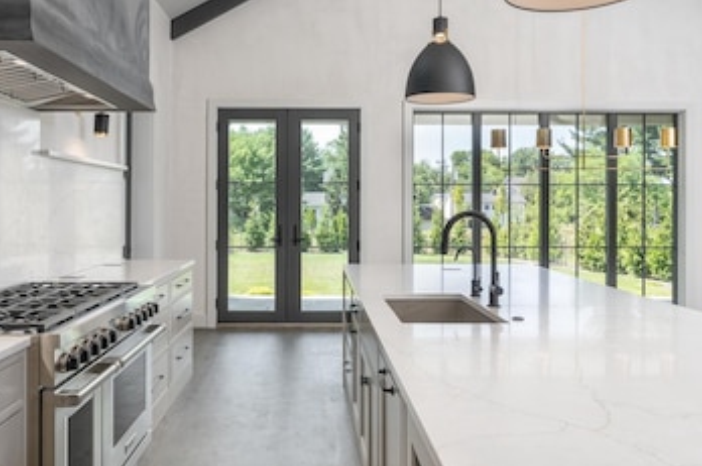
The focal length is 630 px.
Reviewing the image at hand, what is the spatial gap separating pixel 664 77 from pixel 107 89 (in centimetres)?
595

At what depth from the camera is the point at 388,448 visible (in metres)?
2.01

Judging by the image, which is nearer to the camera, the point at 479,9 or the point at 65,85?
the point at 65,85

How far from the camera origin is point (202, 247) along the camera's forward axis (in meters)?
6.32

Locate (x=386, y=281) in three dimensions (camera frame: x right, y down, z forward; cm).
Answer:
(18, 25, 338)

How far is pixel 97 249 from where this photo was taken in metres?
4.38

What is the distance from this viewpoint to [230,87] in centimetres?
624

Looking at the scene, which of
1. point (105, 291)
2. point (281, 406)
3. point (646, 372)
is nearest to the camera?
point (646, 372)

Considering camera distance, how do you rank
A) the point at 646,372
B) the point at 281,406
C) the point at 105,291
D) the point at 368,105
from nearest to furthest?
the point at 646,372
the point at 105,291
the point at 281,406
the point at 368,105

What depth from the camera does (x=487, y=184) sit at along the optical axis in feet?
21.8

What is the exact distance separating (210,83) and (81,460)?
4.63 m

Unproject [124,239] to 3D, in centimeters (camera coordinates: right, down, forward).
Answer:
(-192, 4, 517)

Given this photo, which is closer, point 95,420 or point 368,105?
point 95,420

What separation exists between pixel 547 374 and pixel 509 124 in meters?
5.40

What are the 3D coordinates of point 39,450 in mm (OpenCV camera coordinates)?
(-1014, 703, 2017)

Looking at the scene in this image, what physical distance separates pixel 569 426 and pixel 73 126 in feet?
11.8

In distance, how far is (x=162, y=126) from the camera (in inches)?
230

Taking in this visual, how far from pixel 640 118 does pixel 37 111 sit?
5.86m

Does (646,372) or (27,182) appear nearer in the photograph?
(646,372)

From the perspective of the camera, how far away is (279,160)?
638 cm

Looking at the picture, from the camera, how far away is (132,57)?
275 centimetres

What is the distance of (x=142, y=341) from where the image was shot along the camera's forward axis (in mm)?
2844

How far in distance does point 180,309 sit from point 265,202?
2.33 metres
